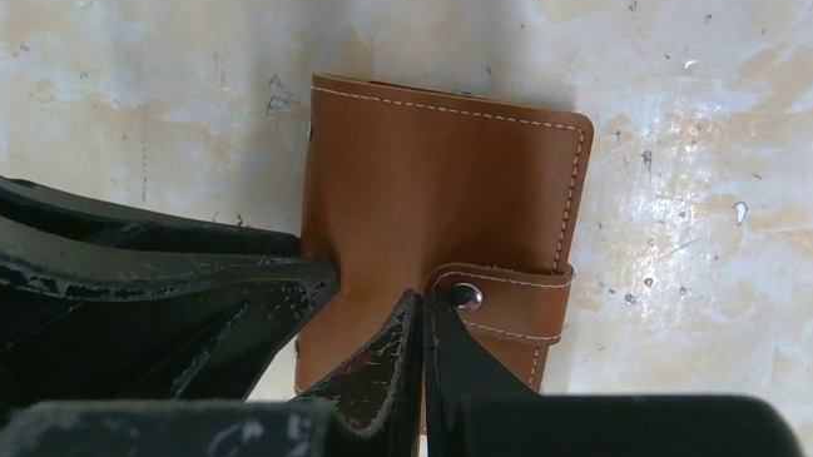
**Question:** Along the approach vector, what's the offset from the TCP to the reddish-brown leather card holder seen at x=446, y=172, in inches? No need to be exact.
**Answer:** 1 in

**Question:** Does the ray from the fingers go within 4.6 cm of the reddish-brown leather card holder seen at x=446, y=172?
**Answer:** Yes

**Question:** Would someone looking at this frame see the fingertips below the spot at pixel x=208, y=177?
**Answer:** Yes

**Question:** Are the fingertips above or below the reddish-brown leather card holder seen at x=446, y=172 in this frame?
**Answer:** Below

